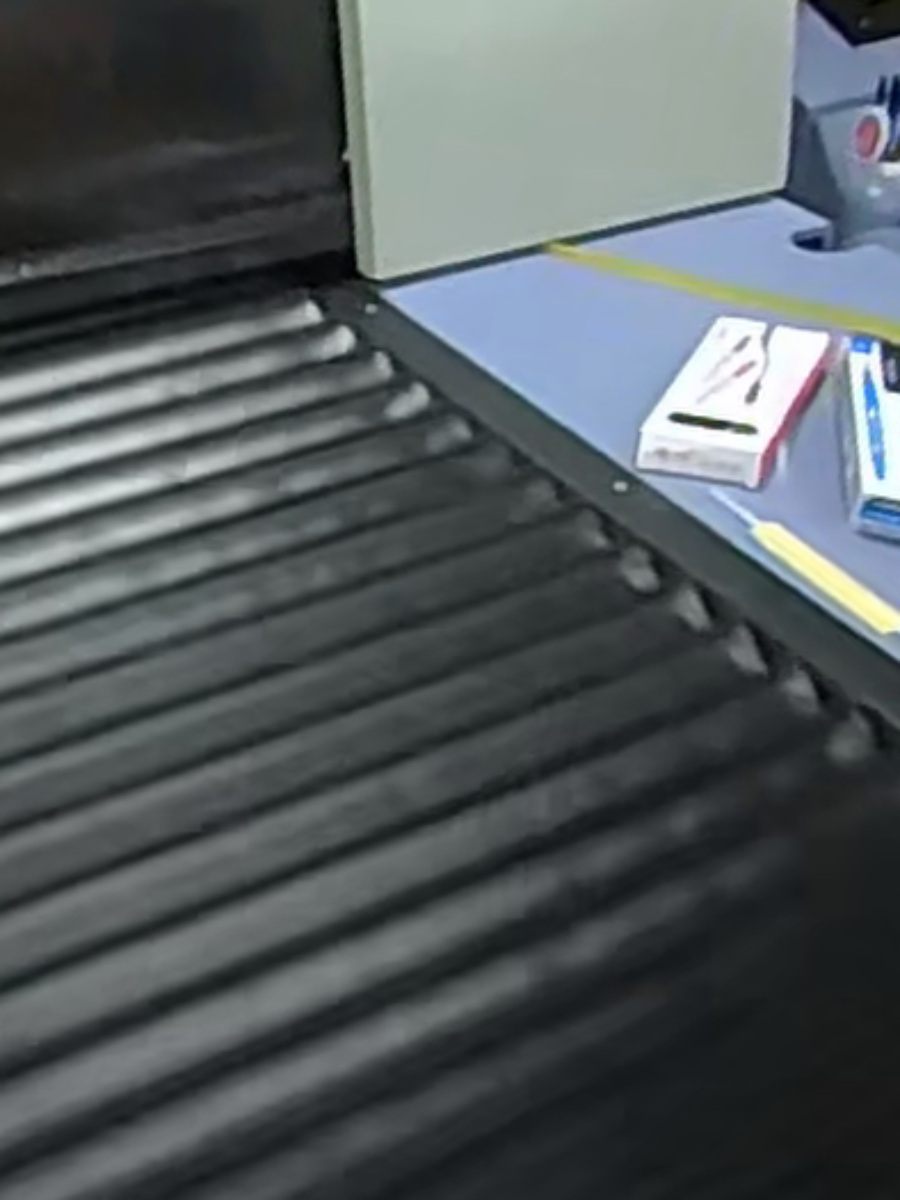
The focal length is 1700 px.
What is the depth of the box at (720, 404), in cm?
99.9
